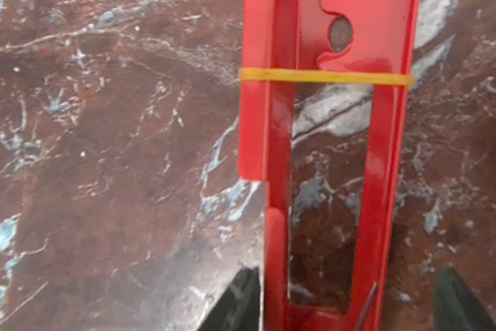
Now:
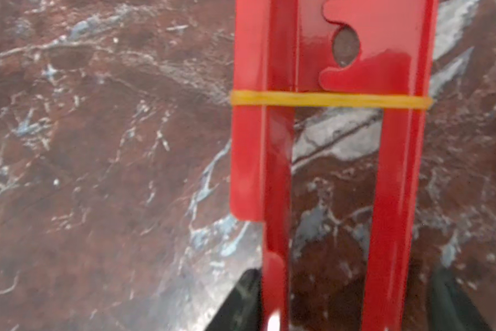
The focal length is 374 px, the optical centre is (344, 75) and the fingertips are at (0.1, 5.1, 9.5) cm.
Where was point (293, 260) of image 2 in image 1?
[293, 225]
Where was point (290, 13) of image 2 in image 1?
[292, 4]
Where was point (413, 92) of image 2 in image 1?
[399, 72]
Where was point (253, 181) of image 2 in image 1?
[257, 149]
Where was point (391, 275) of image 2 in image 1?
[378, 236]
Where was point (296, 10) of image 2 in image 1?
[297, 1]
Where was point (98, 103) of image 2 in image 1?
[121, 84]
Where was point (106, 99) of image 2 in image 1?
[128, 80]
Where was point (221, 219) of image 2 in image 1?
[228, 188]
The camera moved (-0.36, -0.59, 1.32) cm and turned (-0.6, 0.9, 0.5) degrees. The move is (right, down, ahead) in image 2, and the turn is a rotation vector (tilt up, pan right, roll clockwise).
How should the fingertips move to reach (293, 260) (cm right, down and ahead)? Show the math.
In image 1: (293, 225)
Lens distortion: small
Corrected for the turn = (293, 225) rotated by (0.6, -0.9, -0.5) degrees = (289, 221)
Disparity in y = 221 - 260 = -39 px
Pixels from centre = 221 - 75 = 146 px
Depth = (focal length * move down - pixels from centre * move ahead) / disparity = (374 * (-0.59) - 146 * 1.32) / (-39) = (-220.66 - 192.72) / (-39) = -413.38 / (-39) = 10.6 cm
Right of the camera ~ -1.4 cm
Down from the camera ~ 4.9 cm
From the fingertips = (right, down, depth) - fingertips = (-1.4, 4.9, 10.6) - (0.1, 5.1, 9.5) = (-1.5, -0.2, 1.1) cm
If I closed now, would that point be between the fingertips? maybe
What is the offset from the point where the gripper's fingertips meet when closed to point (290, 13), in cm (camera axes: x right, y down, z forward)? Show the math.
In image 1: (292, 4)
Lens distortion: small, but non-square pixels can throw off triangulation
Depth ~ 9.9 cm
Right of the camera = (x - centre x) * depth / focal length = (290 - 344) * 9.9 / 374 = -1.4 cm
Down from the camera = (y - centre y) * depth / focal length = (13 - 75) * 9.9 / 374 = -1.6 cm
From the fingertips = (right, down, depth) - fingertips = (-1.4, -1.6, 9.9) - (0.1, 5.1, 9.5) = (-1.5, -6.7, 0.4) cm
If I closed now, would that point be between the fingertips? no
